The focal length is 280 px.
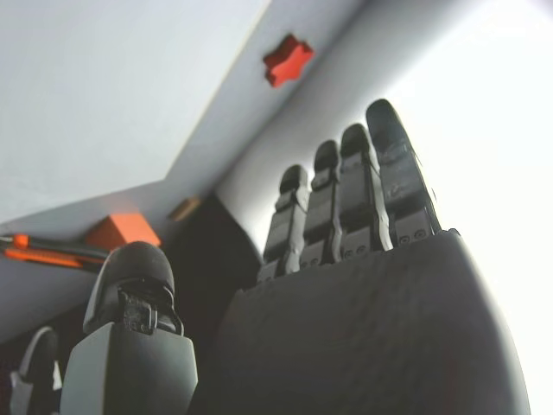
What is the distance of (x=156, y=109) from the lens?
0.263 metres

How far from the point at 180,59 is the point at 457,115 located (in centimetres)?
35.6

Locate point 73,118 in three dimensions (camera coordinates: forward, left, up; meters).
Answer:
(0.207, 0.163, 0.076)

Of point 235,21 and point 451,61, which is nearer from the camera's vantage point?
point 235,21

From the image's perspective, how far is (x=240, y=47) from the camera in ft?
0.887

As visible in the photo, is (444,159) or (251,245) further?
(251,245)

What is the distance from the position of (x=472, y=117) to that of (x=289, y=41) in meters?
0.264

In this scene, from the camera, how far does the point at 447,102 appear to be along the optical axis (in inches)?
15.41

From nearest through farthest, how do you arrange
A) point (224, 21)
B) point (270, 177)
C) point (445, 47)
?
point (224, 21), point (445, 47), point (270, 177)

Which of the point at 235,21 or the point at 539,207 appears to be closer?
the point at 235,21

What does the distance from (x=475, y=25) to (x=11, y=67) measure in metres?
0.458

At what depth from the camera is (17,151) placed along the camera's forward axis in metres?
0.197

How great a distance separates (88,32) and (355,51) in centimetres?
34.6

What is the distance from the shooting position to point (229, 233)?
2.132ft

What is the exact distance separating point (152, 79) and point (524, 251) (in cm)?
51.5

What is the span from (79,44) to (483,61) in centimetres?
42.9

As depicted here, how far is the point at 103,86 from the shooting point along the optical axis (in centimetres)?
20.1

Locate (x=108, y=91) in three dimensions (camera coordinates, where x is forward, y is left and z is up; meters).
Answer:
(0.208, 0.138, 0.096)

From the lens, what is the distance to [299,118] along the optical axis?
1.538 feet

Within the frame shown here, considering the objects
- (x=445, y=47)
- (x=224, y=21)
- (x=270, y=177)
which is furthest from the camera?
(x=270, y=177)

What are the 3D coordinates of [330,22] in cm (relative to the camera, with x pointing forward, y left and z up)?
(35.0, -4.3, 24.6)

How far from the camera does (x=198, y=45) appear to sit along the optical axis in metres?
0.231

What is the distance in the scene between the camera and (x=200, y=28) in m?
0.218
